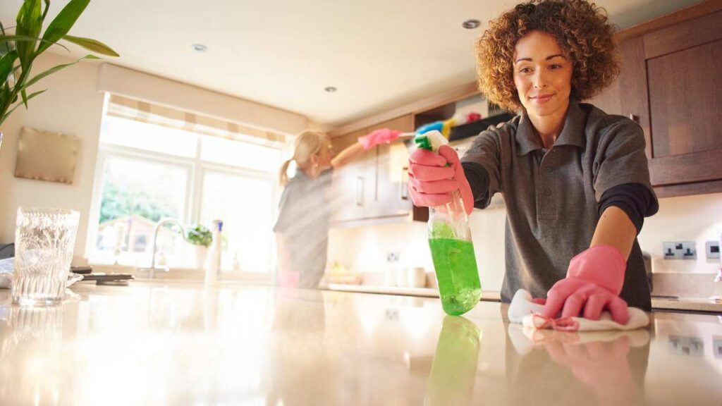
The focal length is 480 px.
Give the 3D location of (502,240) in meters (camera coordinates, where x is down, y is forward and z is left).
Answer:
(0.27, 3.52, -1.04)

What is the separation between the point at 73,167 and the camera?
141 inches

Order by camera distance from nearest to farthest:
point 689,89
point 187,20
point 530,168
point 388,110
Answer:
point 530,168
point 689,89
point 187,20
point 388,110

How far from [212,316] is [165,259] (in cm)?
338

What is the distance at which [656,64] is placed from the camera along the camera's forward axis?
2455mm

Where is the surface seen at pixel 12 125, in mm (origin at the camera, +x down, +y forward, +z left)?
(-549, 3404, 2481)

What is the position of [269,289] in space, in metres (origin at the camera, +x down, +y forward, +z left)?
(0.25, 1.37, 0.26)

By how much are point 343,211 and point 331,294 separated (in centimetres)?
315

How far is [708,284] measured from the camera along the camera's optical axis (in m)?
2.47

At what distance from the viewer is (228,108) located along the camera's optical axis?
423 centimetres

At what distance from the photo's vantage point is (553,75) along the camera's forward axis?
1.07 metres

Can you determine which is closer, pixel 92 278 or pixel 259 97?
pixel 92 278

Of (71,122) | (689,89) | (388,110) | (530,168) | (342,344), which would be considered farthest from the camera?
(388,110)

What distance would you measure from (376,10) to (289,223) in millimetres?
1379

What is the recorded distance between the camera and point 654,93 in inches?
95.7

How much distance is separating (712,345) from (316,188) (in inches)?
109

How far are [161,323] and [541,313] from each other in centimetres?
40

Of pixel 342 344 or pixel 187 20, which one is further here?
pixel 187 20

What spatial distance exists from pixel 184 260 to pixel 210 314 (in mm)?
3958

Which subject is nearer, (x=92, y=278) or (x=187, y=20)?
(x=92, y=278)

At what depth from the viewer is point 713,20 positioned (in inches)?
89.4

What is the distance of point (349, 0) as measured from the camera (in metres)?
2.72

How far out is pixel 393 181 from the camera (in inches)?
150
